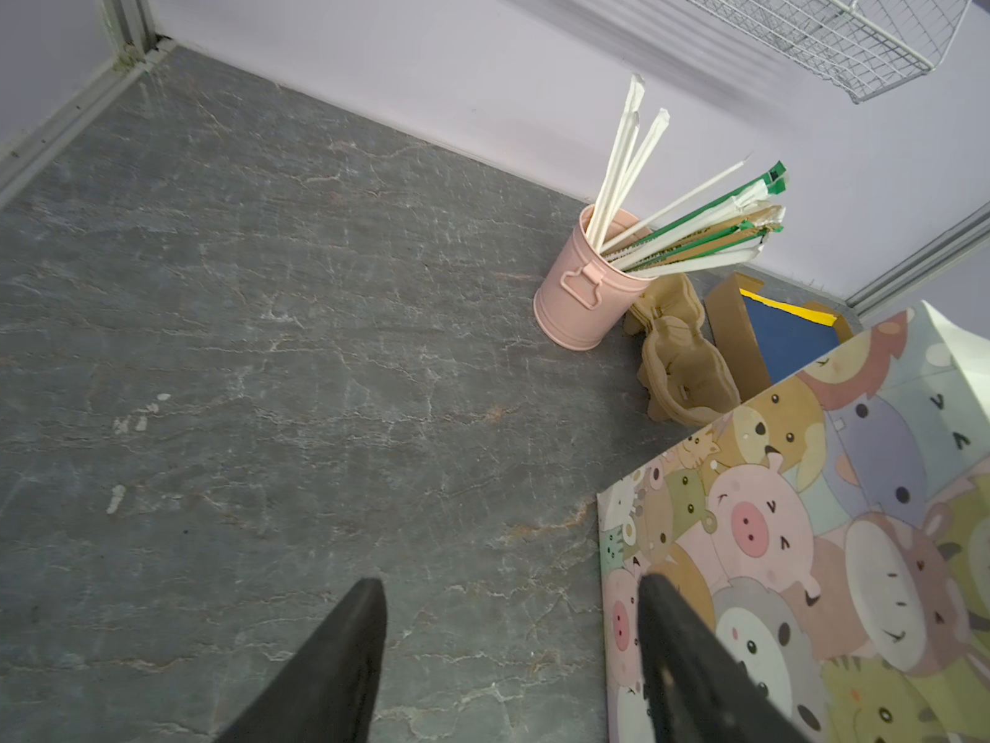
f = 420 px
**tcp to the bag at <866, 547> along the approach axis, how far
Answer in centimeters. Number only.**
6.6

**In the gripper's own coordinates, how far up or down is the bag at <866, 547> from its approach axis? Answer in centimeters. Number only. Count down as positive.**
6.0

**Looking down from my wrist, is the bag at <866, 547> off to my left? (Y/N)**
N

